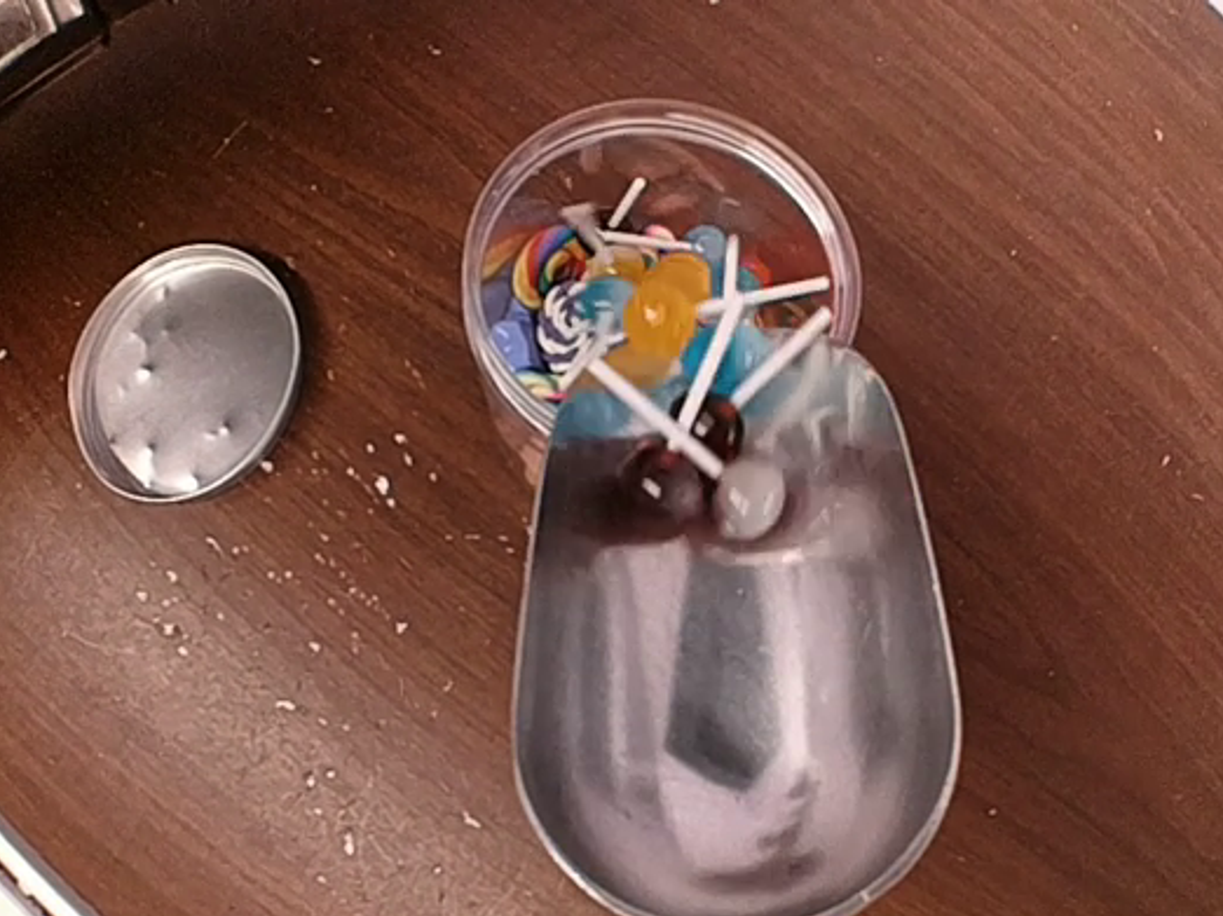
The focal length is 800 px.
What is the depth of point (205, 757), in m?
0.210
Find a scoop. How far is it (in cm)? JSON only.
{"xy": [741, 708], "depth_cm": 11.1}
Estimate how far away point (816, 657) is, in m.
0.113
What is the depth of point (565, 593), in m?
0.111
